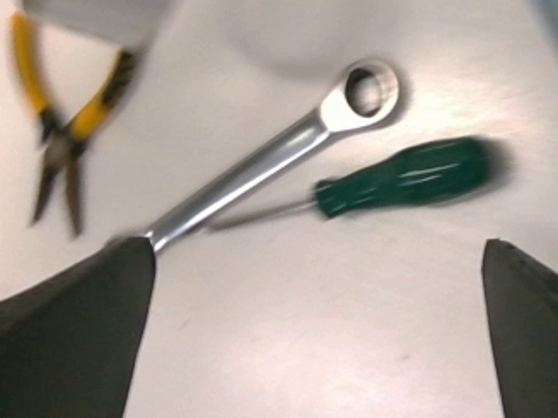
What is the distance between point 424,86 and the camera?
0.342 m

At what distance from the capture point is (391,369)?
363 mm

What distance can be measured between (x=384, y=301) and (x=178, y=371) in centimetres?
15.1

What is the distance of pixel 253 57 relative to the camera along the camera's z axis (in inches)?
15.50

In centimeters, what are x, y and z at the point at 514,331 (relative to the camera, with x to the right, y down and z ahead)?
(4.3, 2.2, 11.9)

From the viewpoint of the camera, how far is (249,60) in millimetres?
395

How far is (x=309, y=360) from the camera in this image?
0.388 m

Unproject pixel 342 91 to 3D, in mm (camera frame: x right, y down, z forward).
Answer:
(34, -64, 357)

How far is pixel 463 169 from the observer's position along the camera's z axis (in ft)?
1.012

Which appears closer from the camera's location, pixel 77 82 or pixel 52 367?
pixel 52 367

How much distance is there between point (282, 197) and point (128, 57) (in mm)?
138

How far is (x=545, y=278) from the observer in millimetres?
112

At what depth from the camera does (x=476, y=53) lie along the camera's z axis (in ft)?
1.072

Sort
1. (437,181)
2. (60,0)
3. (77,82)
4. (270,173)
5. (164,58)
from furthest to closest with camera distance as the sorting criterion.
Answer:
(77,82)
(164,58)
(270,173)
(437,181)
(60,0)

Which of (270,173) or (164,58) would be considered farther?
(164,58)

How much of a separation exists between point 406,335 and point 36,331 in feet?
0.925

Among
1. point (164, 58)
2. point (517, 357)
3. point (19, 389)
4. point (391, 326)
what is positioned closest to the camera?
point (19, 389)

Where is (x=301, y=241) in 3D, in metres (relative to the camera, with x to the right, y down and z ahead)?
(0.013, 0.018, 0.385)

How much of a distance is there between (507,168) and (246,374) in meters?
0.198

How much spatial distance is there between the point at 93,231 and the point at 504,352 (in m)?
0.377

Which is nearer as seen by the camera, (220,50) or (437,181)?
(437,181)

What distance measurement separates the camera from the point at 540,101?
12.32 inches

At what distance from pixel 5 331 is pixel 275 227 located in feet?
0.987
